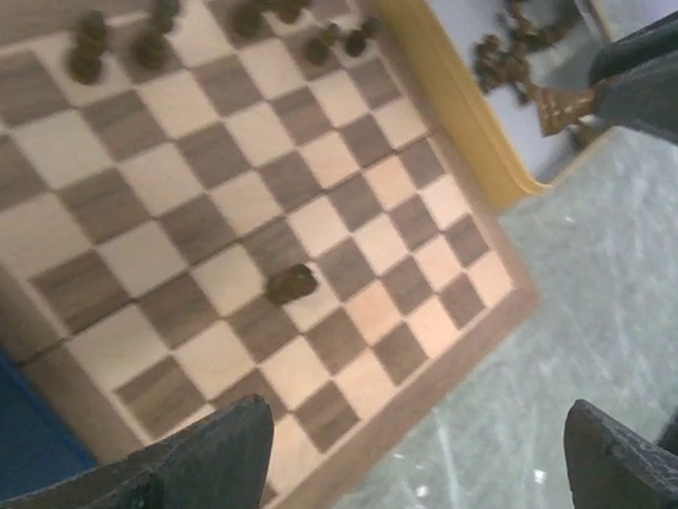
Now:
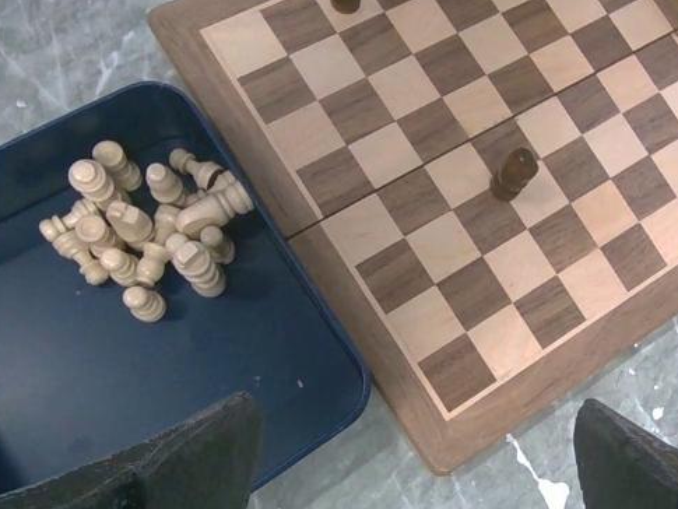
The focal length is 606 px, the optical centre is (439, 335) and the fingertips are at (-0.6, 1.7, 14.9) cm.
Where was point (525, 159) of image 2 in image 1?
[299, 261]
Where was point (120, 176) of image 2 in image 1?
out of view
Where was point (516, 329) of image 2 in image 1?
[295, 439]
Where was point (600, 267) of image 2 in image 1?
[371, 367]
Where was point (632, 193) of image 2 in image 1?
[397, 291]
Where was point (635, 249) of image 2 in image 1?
[400, 346]
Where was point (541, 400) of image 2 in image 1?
[324, 505]
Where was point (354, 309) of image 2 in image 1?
[115, 441]
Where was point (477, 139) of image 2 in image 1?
[246, 239]
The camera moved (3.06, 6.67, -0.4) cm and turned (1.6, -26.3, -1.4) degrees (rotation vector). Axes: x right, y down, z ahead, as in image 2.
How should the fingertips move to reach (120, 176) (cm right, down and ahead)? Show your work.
Same point in image 1: out of view, so can't triangulate
Depth by eye ~ 30.4 cm
Right of the camera ~ -16.2 cm
Down from the camera ~ -8.0 cm
Offset = (right, down, depth) - fingertips = (-16.2, -8.0, 30.4) - (-0.6, 1.7, 14.9) = (-15.6, -9.7, 15.5) cm
Between the fingers? no
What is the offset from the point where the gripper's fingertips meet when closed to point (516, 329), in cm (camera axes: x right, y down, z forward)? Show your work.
Same point in image 1: (295, 439)
Lens distortion: small
Without the rotation = (295, 439) rotated by (-1.6, 26.3, 1.4) degrees = (575, 456)
Parallax in y = 456 - 329 = 127 px
Pixels from centre = 456 - 335 = 121 px
Depth = (focal length * move down - pixels from centre * move ahead) / parallax = (606 * 6.67 - 121 * (-0.4)) / 127 = (4042.02 - (-48.4)) / 127 = 4090.42 / 127 = 32.2 cm
Right of the camera = (x - centre x) * depth / focal length = (516 - 439) * 32.2 / 606 = 4.1 cm
Down from the camera = (y - centre y) * depth / focal length = (329 - 335) * 32.2 / 606 = -0.3 cm
Offset = (right, down, depth) - fingertips = (4.1, -0.3, 32.2) - (-0.6, 1.7, 14.9) = (4.7, -2.0, 17.3) cm
Between the fingers? no
